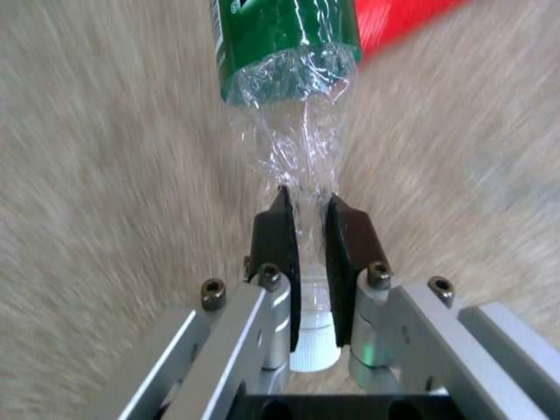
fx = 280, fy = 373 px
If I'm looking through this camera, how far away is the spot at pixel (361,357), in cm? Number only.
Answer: 9.2
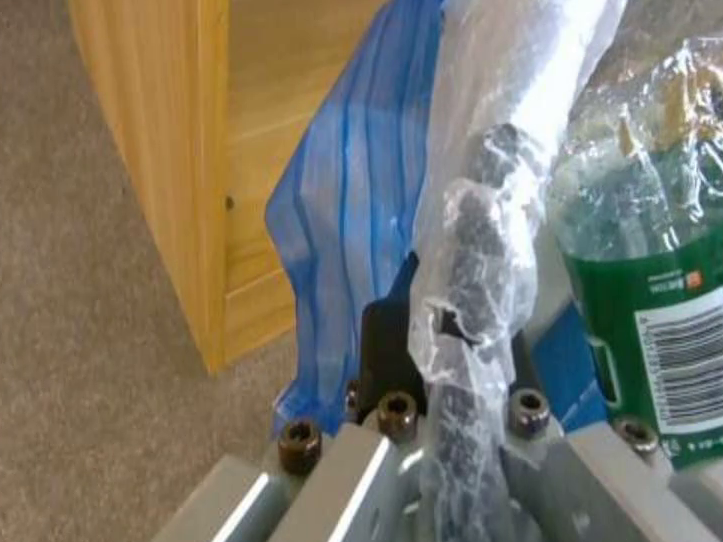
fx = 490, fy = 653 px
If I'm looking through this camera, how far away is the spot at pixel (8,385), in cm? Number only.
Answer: 41.4
